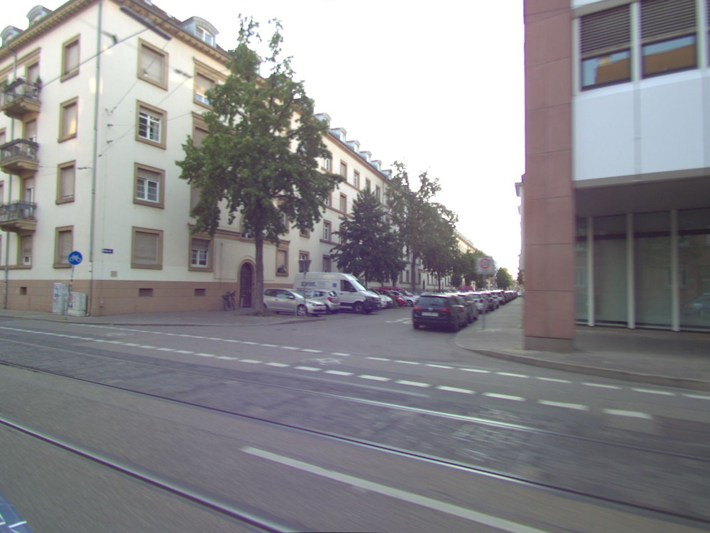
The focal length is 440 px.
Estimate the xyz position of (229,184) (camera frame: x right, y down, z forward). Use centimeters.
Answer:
(-575, -364, 1994)

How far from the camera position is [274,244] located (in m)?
27.0

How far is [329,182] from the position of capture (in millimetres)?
23924

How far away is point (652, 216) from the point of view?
14.0 meters

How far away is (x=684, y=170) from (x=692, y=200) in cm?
321

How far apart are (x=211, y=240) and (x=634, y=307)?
17.6 meters

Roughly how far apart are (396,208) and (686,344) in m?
40.5

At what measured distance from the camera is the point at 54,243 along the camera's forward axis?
22014mm

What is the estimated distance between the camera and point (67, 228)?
21440 millimetres

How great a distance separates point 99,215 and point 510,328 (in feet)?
62.0

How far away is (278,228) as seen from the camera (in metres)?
24.5

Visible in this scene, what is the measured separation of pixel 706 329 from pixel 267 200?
15750 mm

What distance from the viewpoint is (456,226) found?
53.4 metres

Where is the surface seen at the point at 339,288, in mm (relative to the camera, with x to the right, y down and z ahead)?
(-1018, 1344, 28577)

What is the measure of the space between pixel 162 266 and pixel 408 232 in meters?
33.1

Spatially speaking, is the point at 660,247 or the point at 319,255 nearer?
the point at 660,247

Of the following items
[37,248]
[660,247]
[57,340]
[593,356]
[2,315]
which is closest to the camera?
[593,356]

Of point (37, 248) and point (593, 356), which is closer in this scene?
point (593, 356)

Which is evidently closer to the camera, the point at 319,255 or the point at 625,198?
the point at 625,198

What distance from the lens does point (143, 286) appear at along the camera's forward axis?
22165 millimetres

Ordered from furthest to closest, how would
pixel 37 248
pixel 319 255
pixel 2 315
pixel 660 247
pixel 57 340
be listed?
pixel 319 255, pixel 37 248, pixel 2 315, pixel 660 247, pixel 57 340

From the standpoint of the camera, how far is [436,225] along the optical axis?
52650 millimetres

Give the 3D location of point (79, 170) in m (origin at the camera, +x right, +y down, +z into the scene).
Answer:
(-13.19, -4.46, 20.54)
